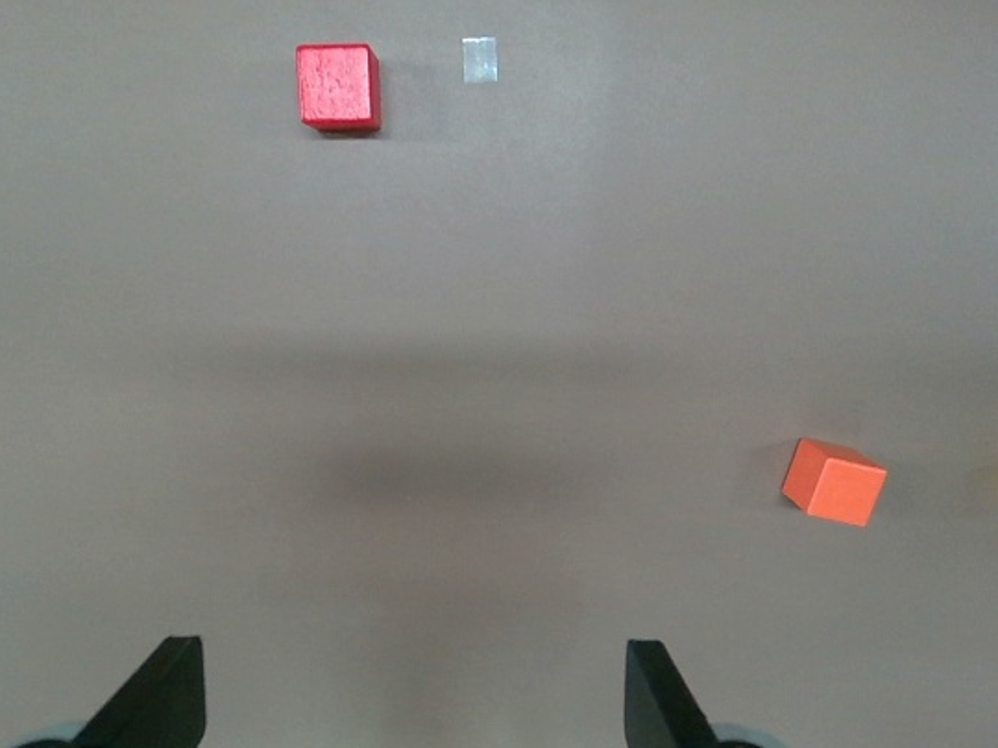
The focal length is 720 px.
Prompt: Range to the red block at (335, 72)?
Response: It's 47.7 cm away.

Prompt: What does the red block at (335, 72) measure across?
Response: That'd be about 5.2 cm.

